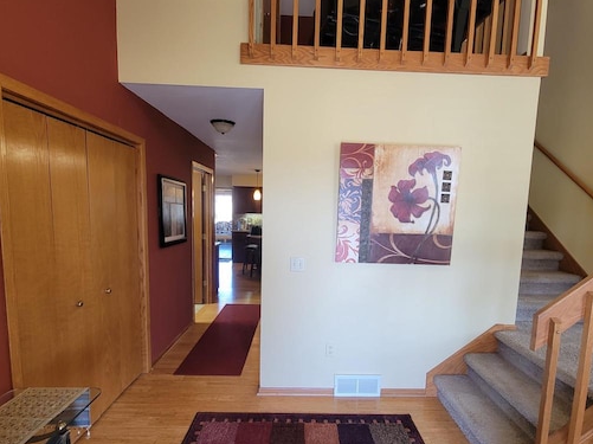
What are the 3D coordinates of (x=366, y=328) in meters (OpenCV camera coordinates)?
(0.54, 0.83, 2.29)

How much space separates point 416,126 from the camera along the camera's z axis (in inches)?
87.0

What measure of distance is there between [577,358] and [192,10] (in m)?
3.41

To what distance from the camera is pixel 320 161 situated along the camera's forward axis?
2216mm

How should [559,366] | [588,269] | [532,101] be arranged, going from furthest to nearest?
[588,269] → [532,101] → [559,366]

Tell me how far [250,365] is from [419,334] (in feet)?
5.06

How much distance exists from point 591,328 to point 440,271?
103 cm

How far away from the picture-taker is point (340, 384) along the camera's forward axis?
2.29 metres

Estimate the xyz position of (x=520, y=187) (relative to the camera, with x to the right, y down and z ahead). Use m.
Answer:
(1.64, -0.24, 2.21)

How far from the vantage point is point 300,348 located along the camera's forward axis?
2.30 metres

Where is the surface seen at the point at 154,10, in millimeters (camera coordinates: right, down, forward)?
(-963, -1434, 2191)

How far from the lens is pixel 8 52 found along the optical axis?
145 centimetres

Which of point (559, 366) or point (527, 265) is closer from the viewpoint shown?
point (559, 366)

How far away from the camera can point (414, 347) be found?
230 centimetres

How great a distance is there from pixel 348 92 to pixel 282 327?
1782mm

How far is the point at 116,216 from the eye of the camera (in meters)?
2.29

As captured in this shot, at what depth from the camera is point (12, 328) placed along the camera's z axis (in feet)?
4.71

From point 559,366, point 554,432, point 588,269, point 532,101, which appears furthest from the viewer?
point 588,269

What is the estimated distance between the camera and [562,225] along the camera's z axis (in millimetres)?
3029

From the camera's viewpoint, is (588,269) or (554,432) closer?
(554,432)

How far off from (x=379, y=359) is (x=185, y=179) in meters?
2.82

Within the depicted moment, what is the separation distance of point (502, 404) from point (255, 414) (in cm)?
166

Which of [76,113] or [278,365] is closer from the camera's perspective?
[76,113]
